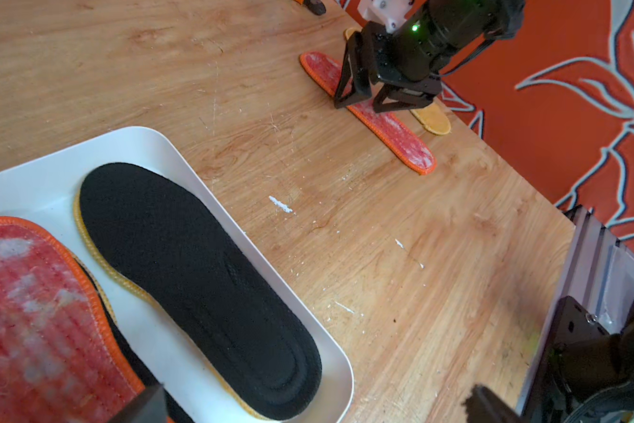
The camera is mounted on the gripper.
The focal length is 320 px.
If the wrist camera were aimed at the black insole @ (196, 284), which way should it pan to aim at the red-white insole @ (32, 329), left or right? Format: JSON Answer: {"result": "left"}
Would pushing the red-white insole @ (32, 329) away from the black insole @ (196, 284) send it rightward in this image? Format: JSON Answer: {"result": "no"}
